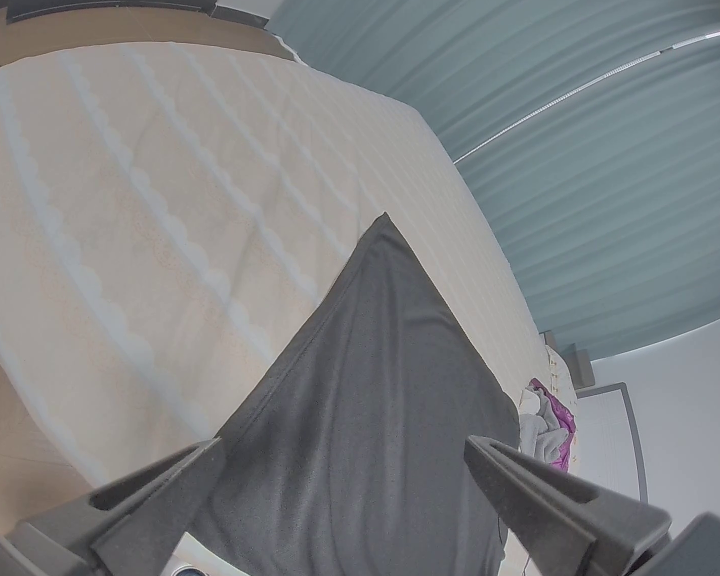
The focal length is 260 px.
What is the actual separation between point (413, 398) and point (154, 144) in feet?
1.274

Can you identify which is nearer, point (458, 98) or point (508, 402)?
point (508, 402)

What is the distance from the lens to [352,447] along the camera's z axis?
0.215 metres

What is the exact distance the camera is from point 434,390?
34.1 cm

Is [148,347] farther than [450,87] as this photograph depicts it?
No

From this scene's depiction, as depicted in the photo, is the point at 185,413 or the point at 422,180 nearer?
the point at 185,413

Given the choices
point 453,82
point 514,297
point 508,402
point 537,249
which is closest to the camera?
point 508,402

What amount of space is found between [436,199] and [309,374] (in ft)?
2.055

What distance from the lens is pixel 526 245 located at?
4.780ft

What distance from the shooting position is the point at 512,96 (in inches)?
44.03

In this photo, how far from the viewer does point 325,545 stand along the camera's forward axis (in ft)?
0.507

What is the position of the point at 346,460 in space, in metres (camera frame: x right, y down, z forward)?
(-0.011, 0.154, 0.205)

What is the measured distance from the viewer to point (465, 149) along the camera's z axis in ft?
4.451

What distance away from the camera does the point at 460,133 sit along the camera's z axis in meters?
1.327

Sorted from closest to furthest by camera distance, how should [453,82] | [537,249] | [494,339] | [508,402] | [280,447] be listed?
[280,447], [508,402], [494,339], [453,82], [537,249]

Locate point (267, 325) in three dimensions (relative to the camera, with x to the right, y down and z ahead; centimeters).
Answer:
(-7.7, 3.1, 20.9)

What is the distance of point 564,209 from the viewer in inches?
49.88

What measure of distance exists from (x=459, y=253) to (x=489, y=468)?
0.634m

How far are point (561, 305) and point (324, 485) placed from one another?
193.3cm

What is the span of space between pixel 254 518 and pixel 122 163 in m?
0.296

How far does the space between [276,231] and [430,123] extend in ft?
4.923

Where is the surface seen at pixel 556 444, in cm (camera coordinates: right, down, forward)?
(54.6, 40.7, 54.1)

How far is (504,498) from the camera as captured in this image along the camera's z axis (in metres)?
0.058
